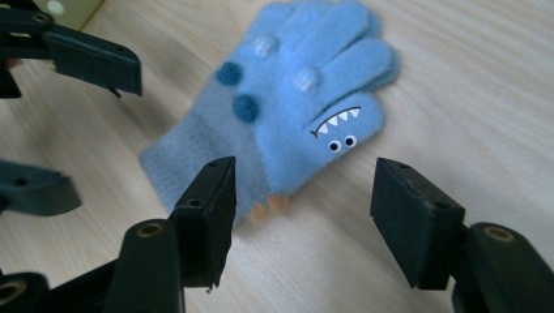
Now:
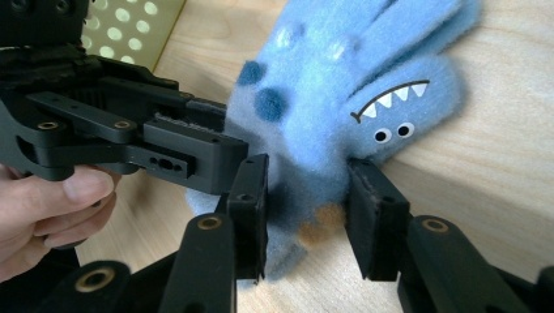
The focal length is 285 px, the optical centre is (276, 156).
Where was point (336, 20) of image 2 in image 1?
[306, 46]
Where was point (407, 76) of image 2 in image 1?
[347, 104]
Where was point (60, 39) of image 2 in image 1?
out of view
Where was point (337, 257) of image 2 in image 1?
[268, 225]
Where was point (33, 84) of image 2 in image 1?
out of view
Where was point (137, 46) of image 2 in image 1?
out of view
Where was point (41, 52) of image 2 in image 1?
out of view
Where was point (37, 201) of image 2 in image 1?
out of view
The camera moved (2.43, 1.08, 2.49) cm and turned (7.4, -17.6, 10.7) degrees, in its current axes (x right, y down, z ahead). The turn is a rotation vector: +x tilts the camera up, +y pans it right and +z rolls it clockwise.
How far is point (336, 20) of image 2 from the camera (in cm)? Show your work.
Match in image 1: (306, 46)
Lens distortion: small
With the camera's turn undone = (306, 46) rotated by (-7.4, 17.6, -10.7) degrees = (378, 68)
Disparity in y = 68 − 20 = 48 px
Pixels from centre = 68 − 156 = -88 px
Depth = (focal length × move down − pixels from centre × move ahead) ÷ disparity = (285 × 1.08 − (-88) × 2.49) ÷ 48 = (307.8 − (-219.12)) ÷ 48 = 526.92 ÷ 48 = 11.0 cm
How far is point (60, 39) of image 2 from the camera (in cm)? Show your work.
Match in image 1: out of view, so can't triangulate
Depth ≈ 14.8 cm
